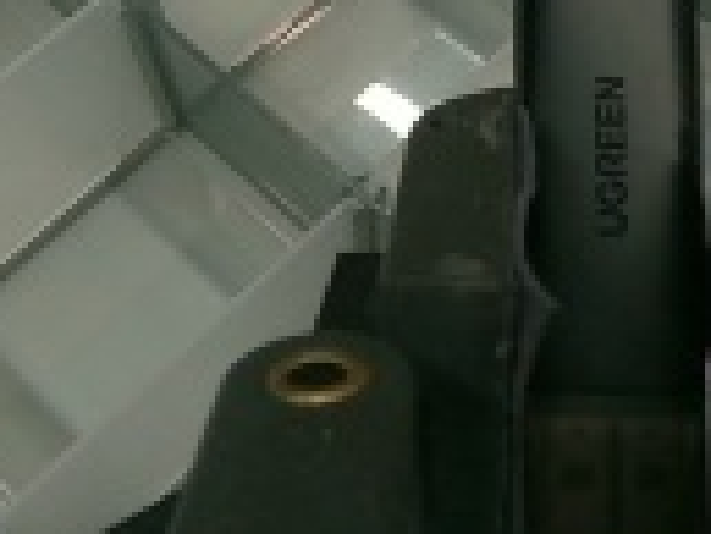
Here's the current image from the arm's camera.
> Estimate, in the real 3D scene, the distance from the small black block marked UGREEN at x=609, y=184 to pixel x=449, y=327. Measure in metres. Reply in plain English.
Around 0.024 metres, point to point.
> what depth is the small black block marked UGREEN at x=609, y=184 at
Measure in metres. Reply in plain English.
0.090 metres or so.
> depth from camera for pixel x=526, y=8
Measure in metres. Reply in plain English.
Pixel x=526, y=8 sits about 0.094 metres away.
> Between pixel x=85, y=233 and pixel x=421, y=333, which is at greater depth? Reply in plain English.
It would be pixel x=85, y=233.
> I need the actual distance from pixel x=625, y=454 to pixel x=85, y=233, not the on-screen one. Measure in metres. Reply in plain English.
approx 0.143 metres
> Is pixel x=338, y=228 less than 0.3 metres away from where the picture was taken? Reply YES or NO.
YES
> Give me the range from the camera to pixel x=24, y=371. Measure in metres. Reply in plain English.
Roughly 0.203 metres.
